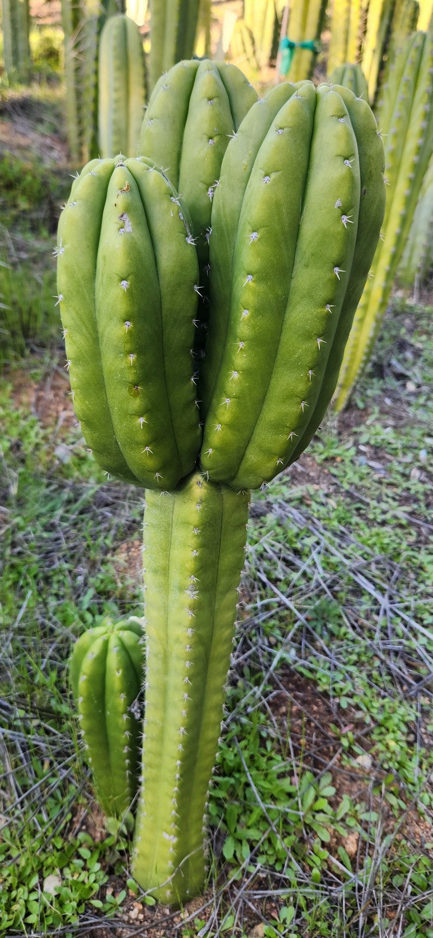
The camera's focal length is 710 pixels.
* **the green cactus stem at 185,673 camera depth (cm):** 61.1
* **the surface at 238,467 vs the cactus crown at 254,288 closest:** cactus crown at 254,288
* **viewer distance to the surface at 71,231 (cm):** 48.0
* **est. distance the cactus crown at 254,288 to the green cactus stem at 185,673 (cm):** 33.1
